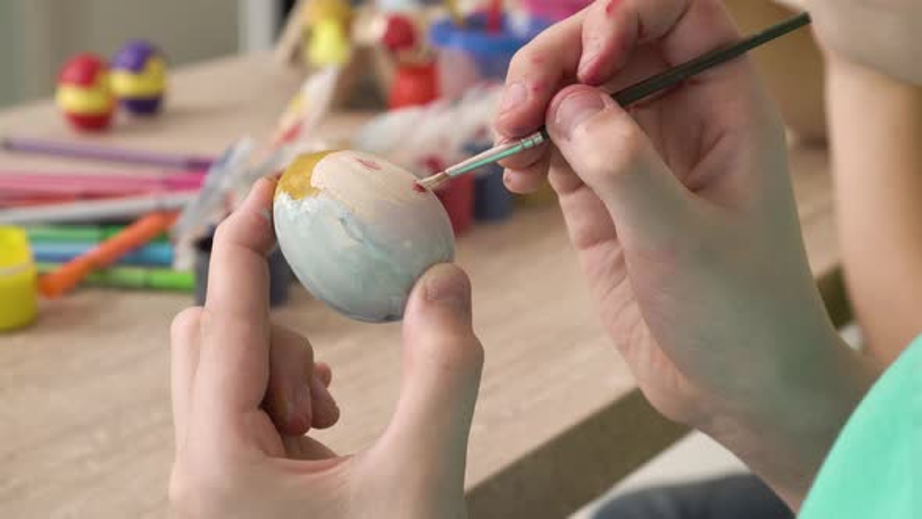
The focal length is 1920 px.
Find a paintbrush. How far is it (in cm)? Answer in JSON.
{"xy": [627, 97], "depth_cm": 61.6}
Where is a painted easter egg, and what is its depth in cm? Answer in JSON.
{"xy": [358, 232], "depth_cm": 57.8}
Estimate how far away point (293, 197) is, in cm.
58.8
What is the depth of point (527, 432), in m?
0.65
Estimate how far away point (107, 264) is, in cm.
76.0
